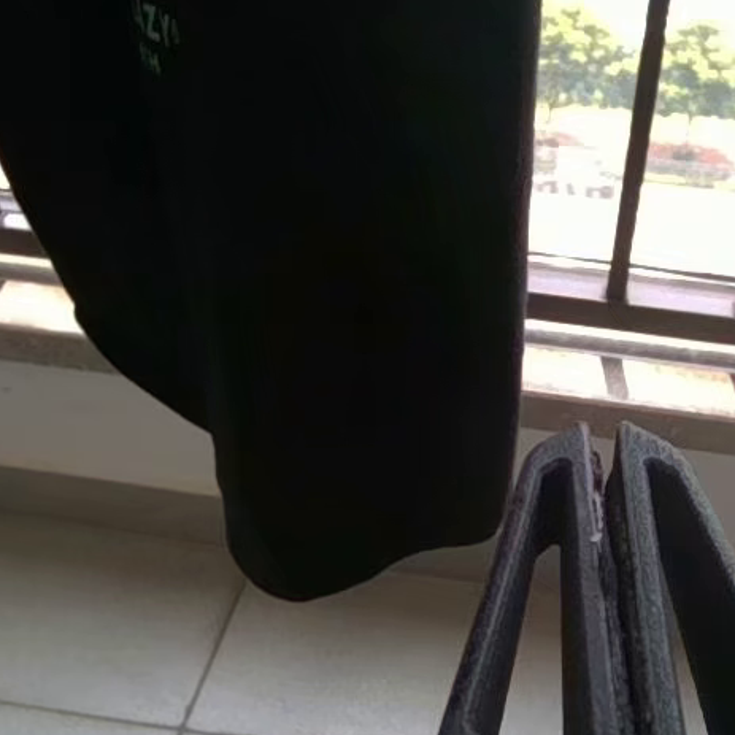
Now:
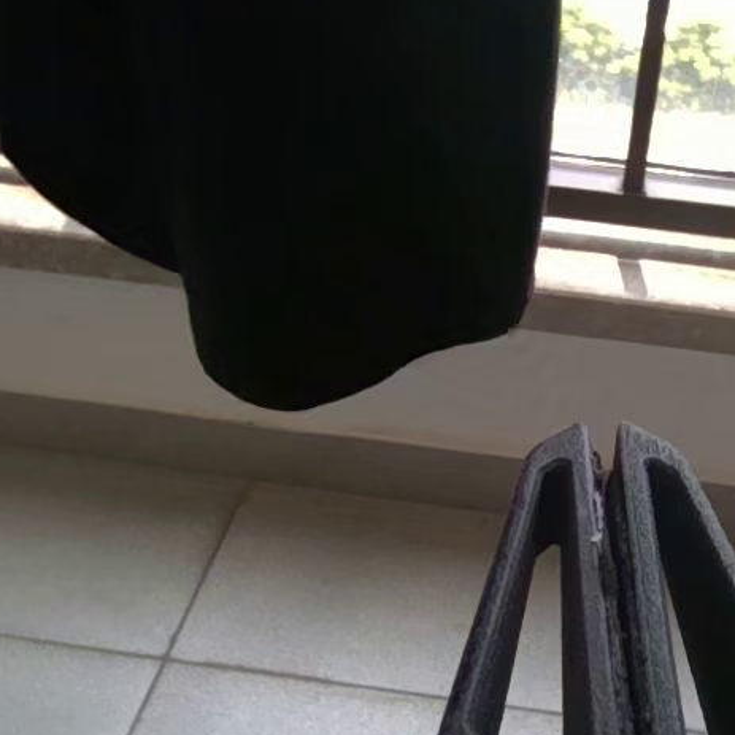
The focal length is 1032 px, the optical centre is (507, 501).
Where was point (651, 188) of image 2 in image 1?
[633, 293]
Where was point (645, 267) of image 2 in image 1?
[627, 365]
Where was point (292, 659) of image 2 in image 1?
[299, 729]
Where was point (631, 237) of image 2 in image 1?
[614, 337]
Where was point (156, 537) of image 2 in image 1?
[171, 609]
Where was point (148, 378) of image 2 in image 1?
[160, 461]
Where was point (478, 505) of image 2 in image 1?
[472, 576]
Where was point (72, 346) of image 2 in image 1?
[92, 432]
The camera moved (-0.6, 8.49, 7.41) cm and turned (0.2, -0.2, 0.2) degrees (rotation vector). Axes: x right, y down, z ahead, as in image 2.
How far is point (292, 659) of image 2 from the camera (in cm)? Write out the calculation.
In image 1: (299, 729)
Lens distortion: small
With the camera's turn undone = (299, 729) rotated by (-0.2, 0.2, -0.2) degrees = (303, 733)
Disparity in y = 733 - 659 = 74 px
Pixels from centre = 733 - 501 = 232 px
Depth = (focal length · move down - pixels from centre · move ahead) / disparity = (1032 · 8.49 - 232 · 7.41) / 74 = (8761.68 - 1719.12) / 74 = 7042.56 / 74 = 95.2 cm
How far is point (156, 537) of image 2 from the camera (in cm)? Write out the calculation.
In image 1: (171, 609)
Lens distortion: small
With the camera's turn undone = (171, 609) rotated by (-0.2, 0.2, -0.2) degrees = (175, 614)
Disparity in y = 614 - 537 = 77 px
Pixels from centre = 614 - 501 = 113 px
Depth = (focal length · move down - pixels from centre · move ahead) / disparity = (1032 · 8.49 - 113 · 7.41) / 77 = (8761.68 - 837.33) / 77 = 7924.35 / 77 = 102.9 cm
